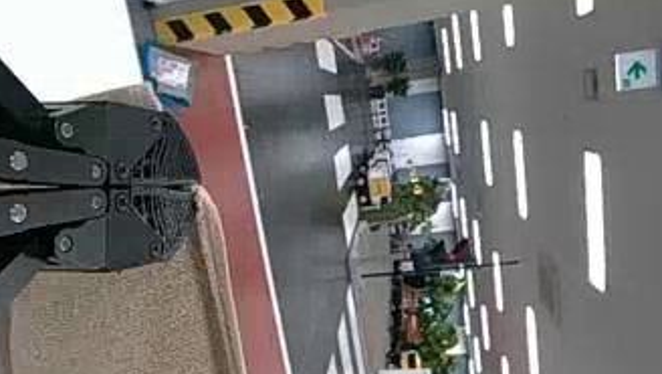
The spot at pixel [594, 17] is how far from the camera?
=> 337.2 cm
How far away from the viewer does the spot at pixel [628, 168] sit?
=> 314.4 cm
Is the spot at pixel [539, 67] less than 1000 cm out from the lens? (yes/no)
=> yes
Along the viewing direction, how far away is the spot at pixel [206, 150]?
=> 243.8 cm
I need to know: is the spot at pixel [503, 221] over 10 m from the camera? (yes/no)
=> no
